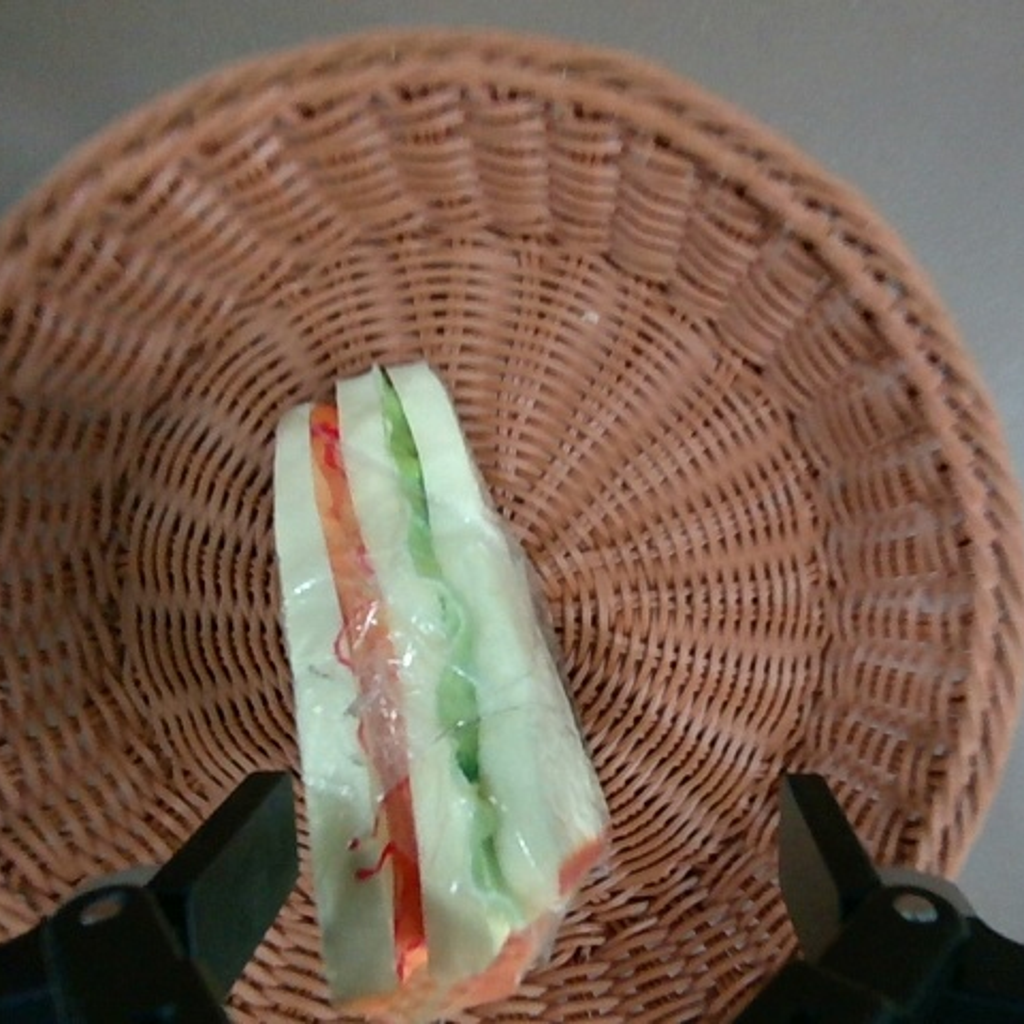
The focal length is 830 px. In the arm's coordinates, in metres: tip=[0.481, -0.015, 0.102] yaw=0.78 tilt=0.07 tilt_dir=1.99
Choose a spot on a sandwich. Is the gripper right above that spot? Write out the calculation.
Sandwich: at (432, 707)
Spot straight below the gripper: (543, 788)
Error right in the image ≈ -0.022 m
Error up in the image ≈ 0.016 m
Image right, in the arm's axes = (cos(yaw), sin(yaw)) = (cos(0.78), sin(0.78)) = (0.711, 0.703)
Image up, in the arm's axes = (-sin(yaw), cos(yaw)) = (-0.703, 0.711)
Move = error right × image right + error up × image up = -0.022 × (0.711, 0.703) + 0.016 × (-0.703, 0.711) = (-0.027, -0.004) m
Goal = tip + move = (0.481, -0.015) + (-0.027, -0.004) = (0.454, -0.019) m
Distance to move = √((-0.027)² + (-0.004)²) = 0.027 m
Lined up (within 0.02 m)? 0.027 ≥ 0.02, so no
